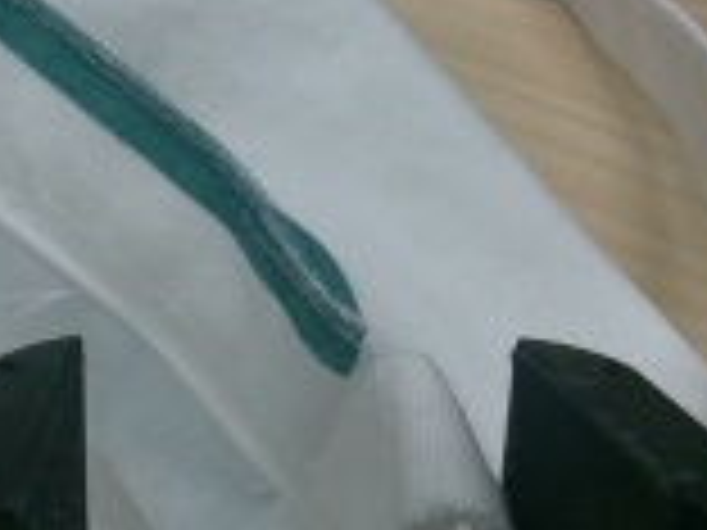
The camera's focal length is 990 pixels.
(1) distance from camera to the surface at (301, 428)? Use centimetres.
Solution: It's 13.0cm away.
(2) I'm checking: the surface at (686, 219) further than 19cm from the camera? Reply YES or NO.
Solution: YES
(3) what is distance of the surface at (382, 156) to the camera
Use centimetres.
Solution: That's 21.2cm.
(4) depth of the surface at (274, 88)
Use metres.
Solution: Roughly 0.213m from the viewpoint.
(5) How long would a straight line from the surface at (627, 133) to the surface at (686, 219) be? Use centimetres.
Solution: ~3.0cm
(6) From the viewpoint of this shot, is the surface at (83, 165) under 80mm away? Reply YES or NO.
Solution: NO
